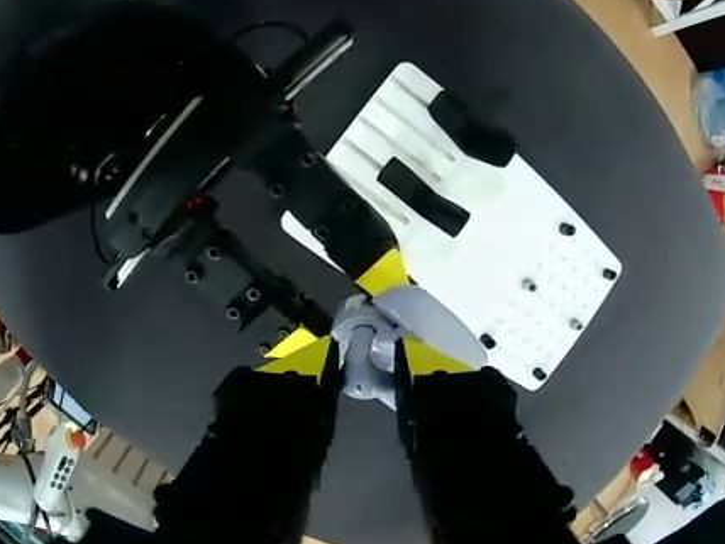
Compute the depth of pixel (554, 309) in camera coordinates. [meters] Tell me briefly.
Pixel (554, 309) has a depth from the camera of 0.30 meters.
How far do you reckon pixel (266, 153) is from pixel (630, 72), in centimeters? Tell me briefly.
Pixel (266, 153) and pixel (630, 72) sit about 39 centimeters from each other.
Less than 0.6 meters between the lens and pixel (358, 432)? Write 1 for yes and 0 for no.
1
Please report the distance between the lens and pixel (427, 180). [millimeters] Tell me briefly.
Pixel (427, 180) appears at a camera distance of 258 millimeters.
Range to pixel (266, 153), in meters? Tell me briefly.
The camera is separated from pixel (266, 153) by 0.10 meters.
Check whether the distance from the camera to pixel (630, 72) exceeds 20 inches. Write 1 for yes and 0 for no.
0
